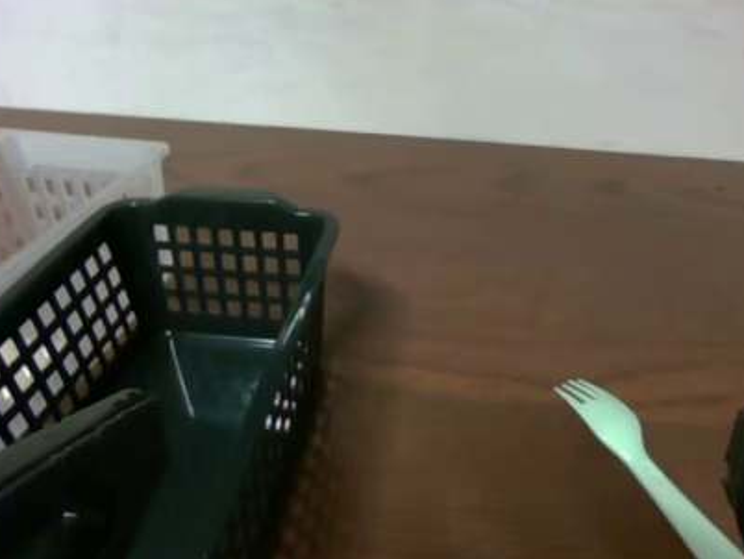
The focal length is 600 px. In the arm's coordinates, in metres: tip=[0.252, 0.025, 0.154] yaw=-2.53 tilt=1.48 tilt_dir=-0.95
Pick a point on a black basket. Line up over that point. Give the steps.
Black basket: at (169, 306)
Going straight down, the gripper lands: below the image
Offset right in the image ≈ -0.162 m
Offset up in the image ≈ 0.211 m
Image right, in the arm's axes = (cos(yaw), sin(yaw)) = (cos(-2.53), sin(-2.53)) = (-0.819, -0.574)
Image up, in the arm's axes = (-sin(yaw), cos(yaw)) = (0.574, -0.819)
Move = offset right × image right + offset up × image up = -0.162 × (-0.819, -0.574) + 0.211 × (0.574, -0.819) = (0.254, -0.080) m
New position = tip + move = (0.252, 0.025) + (0.254, -0.080) = (0.506, -0.055) m
Distance to move = √(0.254² + (-0.080)²) = 0.266 m
Lined up already (within 0.02 m)? 0.266 ≥ 0.02, so no
